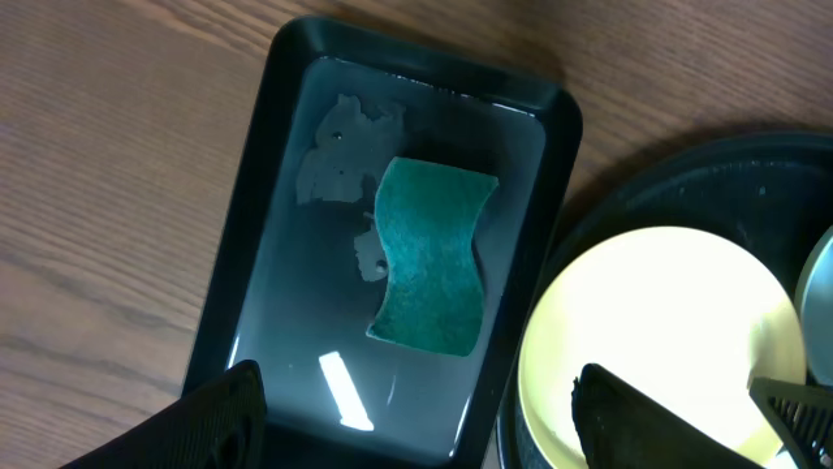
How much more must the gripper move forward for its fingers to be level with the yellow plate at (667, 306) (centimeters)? 16.4 cm
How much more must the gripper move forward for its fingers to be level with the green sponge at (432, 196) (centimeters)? 16.6 cm
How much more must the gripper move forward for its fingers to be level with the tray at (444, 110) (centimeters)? 21.7 cm
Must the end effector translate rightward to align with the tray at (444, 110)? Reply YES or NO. YES
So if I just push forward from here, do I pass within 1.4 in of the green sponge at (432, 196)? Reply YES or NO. YES
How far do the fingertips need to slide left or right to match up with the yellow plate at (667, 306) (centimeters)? right: 16.9 cm
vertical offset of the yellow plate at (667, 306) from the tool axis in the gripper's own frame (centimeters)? down: 9.7 cm
